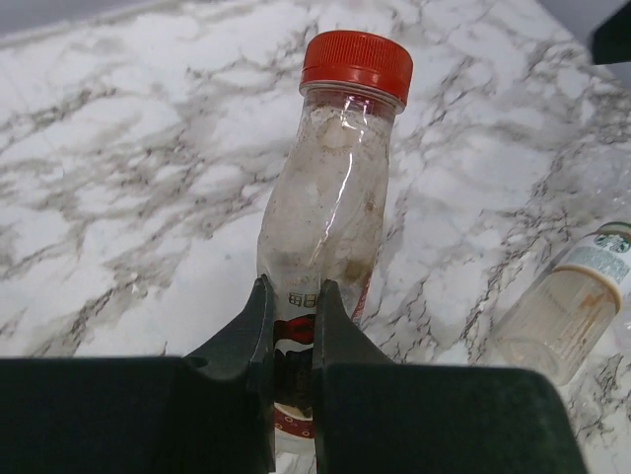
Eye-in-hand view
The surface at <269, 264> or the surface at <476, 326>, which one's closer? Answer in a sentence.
In the depth comparison of the surface at <476, 326> and the surface at <269, 264>, the closer one is the surface at <269, 264>.

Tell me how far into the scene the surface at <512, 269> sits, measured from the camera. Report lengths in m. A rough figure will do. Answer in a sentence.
The range from the camera to the surface at <512, 269> is 0.33 metres.

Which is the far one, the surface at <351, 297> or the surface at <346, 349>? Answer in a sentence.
Between the surface at <351, 297> and the surface at <346, 349>, the more distant from the lens is the surface at <351, 297>.

